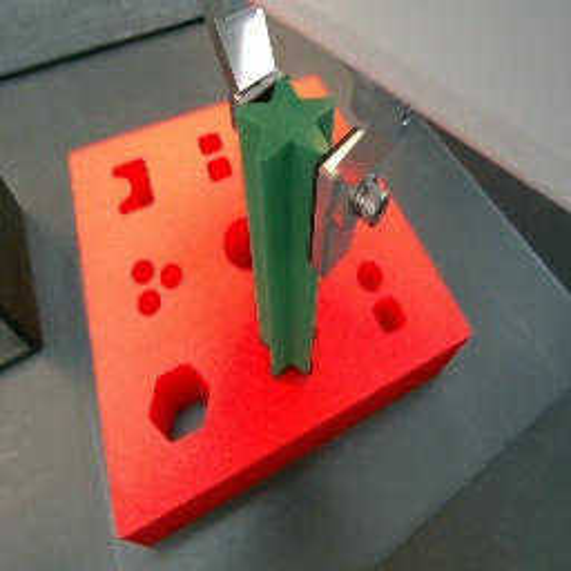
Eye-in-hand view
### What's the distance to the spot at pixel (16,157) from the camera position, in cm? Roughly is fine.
approximately 35 cm

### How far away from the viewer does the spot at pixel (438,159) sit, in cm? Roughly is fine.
approximately 37 cm

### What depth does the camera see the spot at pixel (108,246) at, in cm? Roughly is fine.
approximately 25 cm

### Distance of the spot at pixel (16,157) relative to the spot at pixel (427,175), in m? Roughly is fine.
approximately 0.42 m

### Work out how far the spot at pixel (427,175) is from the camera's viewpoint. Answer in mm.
approximately 358 mm

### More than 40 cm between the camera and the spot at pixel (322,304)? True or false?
false

